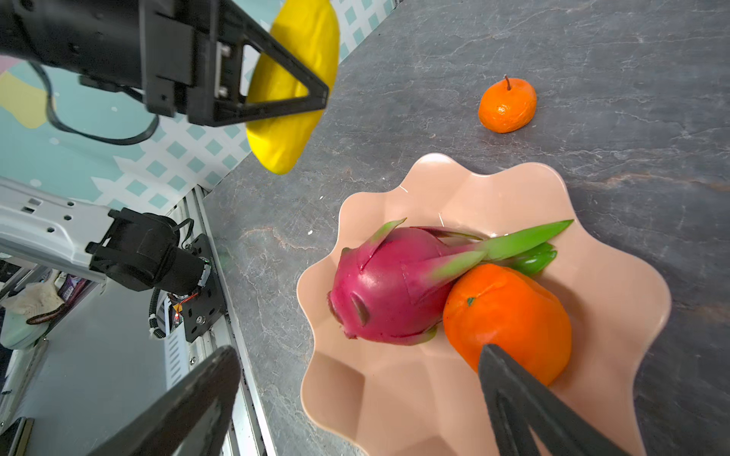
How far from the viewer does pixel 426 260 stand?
0.185 metres

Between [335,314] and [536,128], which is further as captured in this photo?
[536,128]

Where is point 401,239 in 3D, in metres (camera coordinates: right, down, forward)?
(0.033, 0.016, 0.196)

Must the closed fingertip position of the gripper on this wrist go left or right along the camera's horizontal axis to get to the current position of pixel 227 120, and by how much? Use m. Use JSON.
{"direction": "left", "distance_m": 0.081}

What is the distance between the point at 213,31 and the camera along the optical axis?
13.7 centimetres

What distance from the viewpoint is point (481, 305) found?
0.542ft

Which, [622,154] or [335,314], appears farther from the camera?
[622,154]

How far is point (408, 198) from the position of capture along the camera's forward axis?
272 millimetres

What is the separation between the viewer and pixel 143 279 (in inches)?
13.28

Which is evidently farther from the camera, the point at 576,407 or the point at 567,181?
the point at 567,181

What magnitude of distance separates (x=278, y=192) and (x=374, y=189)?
202 millimetres

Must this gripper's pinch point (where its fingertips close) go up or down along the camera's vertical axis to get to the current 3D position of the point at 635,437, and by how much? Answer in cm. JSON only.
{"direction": "down", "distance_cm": 4.8}

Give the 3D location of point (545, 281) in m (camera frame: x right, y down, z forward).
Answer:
(0.146, 0.047, 0.199)

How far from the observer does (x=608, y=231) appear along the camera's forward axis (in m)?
0.219

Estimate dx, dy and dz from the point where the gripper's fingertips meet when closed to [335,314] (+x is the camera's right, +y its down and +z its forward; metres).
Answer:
(-0.017, 0.020, 0.104)

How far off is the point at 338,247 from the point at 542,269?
0.603 ft

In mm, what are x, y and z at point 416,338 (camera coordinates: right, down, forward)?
(44, 86, 194)

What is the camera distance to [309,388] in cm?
20.5

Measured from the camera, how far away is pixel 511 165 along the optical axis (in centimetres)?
29.1

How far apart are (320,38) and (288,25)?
0.022 m

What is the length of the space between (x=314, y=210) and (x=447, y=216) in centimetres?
21.7

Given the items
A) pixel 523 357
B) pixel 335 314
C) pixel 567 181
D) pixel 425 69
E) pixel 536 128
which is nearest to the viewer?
pixel 523 357

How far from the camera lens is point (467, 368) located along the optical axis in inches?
8.22

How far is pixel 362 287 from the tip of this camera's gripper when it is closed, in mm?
87

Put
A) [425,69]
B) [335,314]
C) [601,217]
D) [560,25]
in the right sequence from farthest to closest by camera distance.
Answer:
[425,69] → [560,25] → [601,217] → [335,314]

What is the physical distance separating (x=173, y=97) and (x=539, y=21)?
0.502 metres

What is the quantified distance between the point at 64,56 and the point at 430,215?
0.283 meters
